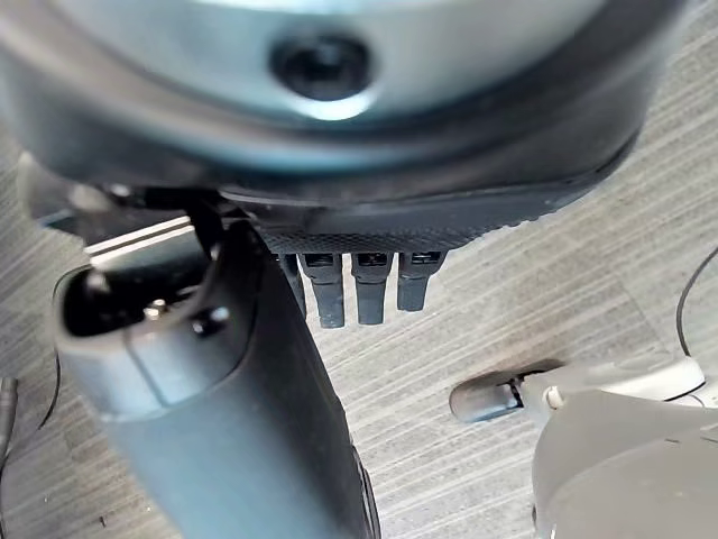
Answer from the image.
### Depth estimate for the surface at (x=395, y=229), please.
The camera is 76 mm from the surface at (x=395, y=229).

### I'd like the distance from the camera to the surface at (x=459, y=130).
I'd estimate 51 mm.

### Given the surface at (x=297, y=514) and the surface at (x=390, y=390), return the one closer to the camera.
The surface at (x=297, y=514) is closer.

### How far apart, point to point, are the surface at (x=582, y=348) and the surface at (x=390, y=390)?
I'd say 319 mm.

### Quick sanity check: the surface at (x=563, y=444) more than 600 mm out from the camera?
no

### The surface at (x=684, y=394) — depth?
468 mm, roughly.

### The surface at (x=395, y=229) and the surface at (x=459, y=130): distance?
Around 28 mm.

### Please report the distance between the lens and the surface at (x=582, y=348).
Somewhere near 522 mm.

